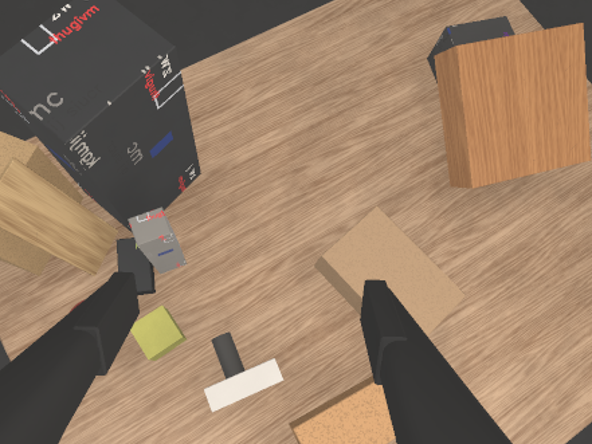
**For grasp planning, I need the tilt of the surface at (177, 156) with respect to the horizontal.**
90 deg

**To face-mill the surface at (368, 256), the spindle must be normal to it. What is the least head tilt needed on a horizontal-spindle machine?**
90 deg

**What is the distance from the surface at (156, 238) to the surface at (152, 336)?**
10.2cm

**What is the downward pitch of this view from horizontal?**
70 deg

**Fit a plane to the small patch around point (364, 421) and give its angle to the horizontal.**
0 deg

